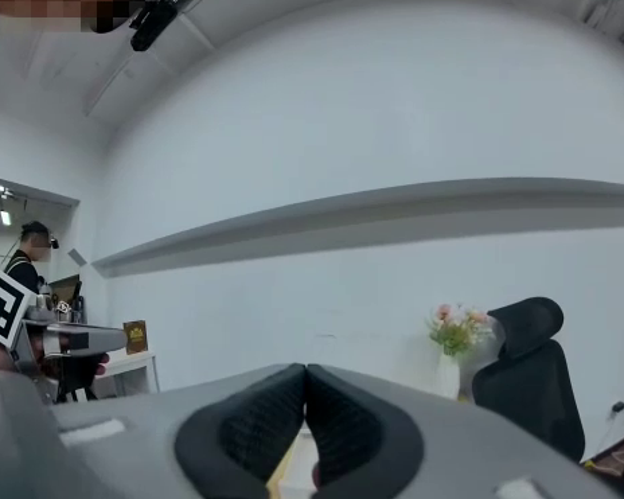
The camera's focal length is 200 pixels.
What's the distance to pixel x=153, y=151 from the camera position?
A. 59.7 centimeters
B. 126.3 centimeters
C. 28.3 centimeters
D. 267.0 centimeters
B
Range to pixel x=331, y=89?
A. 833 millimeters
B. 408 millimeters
A
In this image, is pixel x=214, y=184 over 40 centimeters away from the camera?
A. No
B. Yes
B
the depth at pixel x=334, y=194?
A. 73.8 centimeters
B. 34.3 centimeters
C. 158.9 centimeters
A
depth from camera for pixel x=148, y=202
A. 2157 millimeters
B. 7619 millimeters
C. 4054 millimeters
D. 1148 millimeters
D
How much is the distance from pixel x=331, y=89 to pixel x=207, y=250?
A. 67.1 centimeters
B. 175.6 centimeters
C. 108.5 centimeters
C
